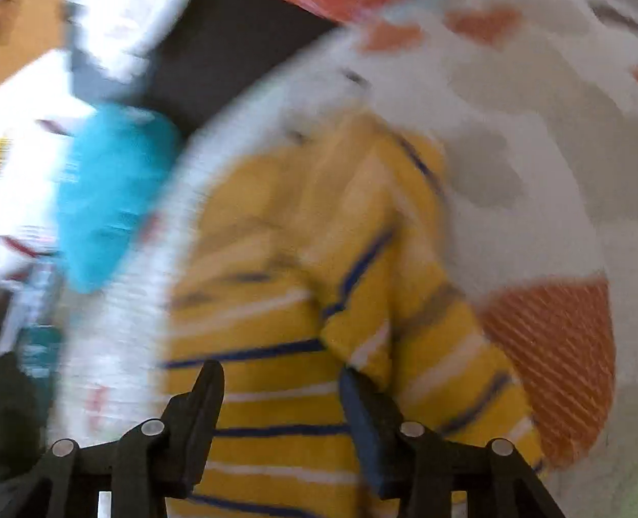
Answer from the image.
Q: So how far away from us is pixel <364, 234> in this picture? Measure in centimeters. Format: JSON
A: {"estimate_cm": 12.7}
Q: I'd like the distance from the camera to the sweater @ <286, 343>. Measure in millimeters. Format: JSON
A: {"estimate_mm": 121}
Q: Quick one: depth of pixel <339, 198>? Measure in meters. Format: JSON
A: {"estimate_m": 0.145}
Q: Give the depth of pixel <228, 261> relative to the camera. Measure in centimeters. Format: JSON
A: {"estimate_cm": 16.9}
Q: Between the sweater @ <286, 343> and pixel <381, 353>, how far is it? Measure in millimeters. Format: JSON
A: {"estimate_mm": 39}
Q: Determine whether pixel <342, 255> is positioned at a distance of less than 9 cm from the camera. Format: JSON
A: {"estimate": false}
